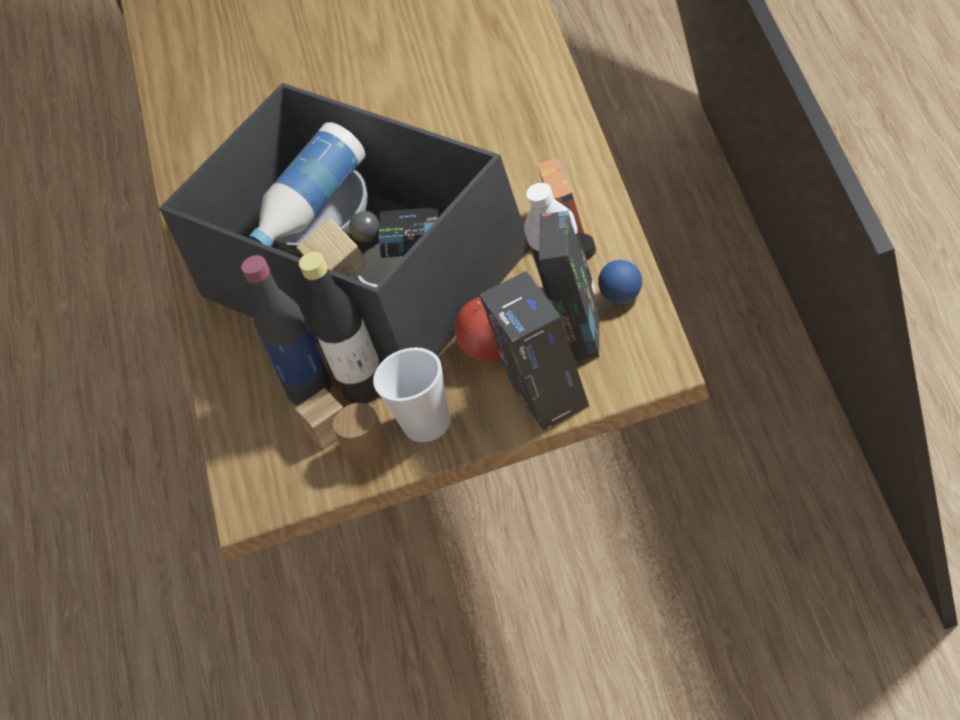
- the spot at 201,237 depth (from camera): 3.03 meters
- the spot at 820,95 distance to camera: 4.08 meters
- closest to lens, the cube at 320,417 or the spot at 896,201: The cube at 320,417
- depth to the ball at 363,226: 2.98 meters
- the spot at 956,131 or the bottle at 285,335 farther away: The spot at 956,131
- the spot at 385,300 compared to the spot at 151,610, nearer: The spot at 385,300
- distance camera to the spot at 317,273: 2.81 meters
